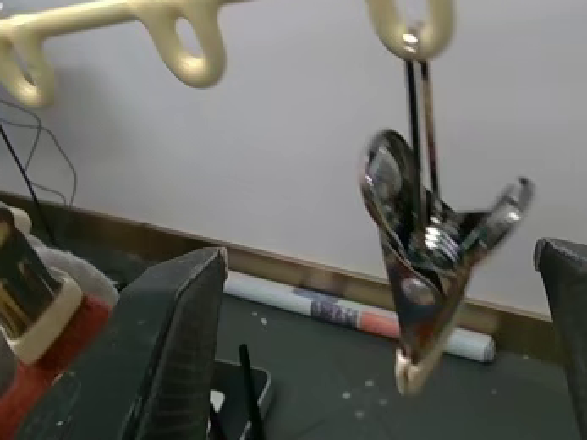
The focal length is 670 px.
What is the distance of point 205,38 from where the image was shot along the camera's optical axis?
15.2cm

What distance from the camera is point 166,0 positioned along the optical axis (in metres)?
0.144

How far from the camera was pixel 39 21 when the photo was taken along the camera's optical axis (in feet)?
0.541

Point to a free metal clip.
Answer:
(423,232)

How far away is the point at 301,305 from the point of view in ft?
4.073

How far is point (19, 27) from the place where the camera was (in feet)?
0.557

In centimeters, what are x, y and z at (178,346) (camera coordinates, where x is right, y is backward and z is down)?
(-1.3, -7.9, 1.5)

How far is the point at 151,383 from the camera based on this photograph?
7.1 centimetres

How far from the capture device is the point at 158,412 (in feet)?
0.230

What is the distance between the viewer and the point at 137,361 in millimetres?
73
